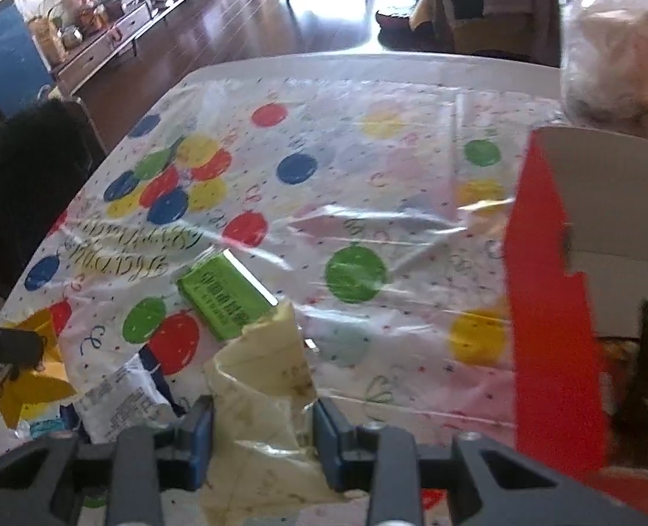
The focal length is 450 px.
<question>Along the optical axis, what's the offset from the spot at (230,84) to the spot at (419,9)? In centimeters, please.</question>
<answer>125.0</answer>
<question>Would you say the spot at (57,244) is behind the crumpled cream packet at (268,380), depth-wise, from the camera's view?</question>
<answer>Yes</answer>
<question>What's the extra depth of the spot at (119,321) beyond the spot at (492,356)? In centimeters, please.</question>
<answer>5.1</answer>
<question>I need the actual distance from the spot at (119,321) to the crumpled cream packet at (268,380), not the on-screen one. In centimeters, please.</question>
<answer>23.8</answer>
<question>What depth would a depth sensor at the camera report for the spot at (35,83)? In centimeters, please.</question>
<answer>185.7</answer>
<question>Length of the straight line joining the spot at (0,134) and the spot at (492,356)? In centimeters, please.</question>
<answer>72.1</answer>
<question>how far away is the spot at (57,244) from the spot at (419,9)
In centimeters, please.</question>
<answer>197.2</answer>
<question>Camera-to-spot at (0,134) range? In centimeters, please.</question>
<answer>54.5</answer>
